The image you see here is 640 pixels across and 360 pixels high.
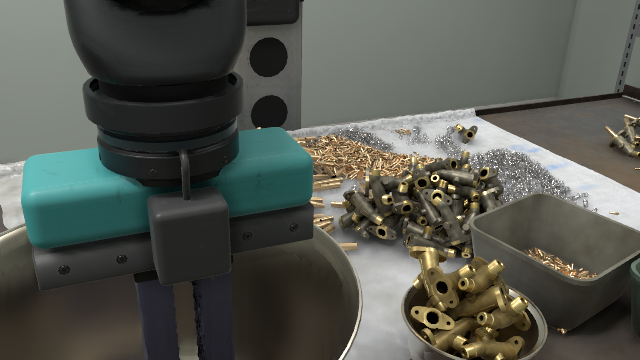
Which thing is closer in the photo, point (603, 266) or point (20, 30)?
point (603, 266)

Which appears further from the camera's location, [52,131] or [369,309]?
[52,131]

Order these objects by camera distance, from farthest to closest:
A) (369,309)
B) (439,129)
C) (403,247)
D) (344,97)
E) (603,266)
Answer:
(344,97) → (439,129) → (403,247) → (603,266) → (369,309)

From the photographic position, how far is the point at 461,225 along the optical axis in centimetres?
57.2

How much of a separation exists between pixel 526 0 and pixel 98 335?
10.118 ft

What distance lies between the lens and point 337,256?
335 millimetres

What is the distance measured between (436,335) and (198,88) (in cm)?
24.4

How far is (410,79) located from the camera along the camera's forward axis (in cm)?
295.0

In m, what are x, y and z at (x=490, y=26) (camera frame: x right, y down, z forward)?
(0.872, -0.785, 3.013)

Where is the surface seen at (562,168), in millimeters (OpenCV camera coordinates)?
(317, -15, 769)

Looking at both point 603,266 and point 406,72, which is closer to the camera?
point 603,266

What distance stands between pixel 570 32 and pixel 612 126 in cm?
259.0

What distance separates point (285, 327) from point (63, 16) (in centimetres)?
218.8

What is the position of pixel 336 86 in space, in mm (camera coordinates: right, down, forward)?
(78, -445, 2801)

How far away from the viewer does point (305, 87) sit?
2739 millimetres

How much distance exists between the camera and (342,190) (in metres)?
0.694

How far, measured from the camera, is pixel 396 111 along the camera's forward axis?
299.4cm

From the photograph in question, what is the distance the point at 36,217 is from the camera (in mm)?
242

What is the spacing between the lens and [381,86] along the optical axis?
9.513ft

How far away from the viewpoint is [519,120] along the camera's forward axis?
943 mm

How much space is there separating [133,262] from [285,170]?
8.1 cm

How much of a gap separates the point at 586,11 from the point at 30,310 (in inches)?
131.15

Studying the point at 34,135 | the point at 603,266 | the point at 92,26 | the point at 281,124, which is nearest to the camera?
the point at 92,26
